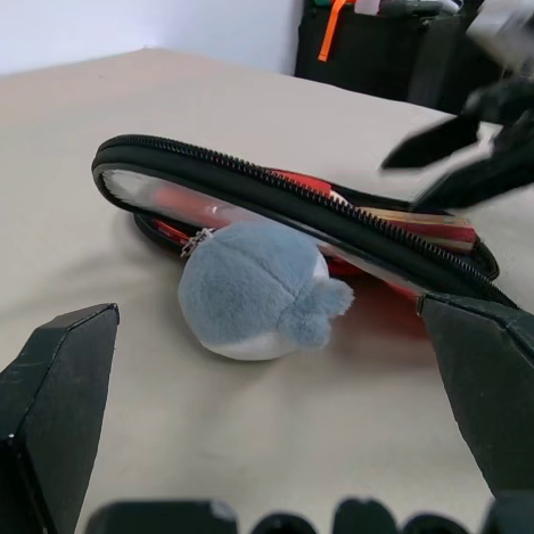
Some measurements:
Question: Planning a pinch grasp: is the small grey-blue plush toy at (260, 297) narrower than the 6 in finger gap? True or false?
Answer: True.

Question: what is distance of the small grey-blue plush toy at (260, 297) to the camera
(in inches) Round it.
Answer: 8 in.

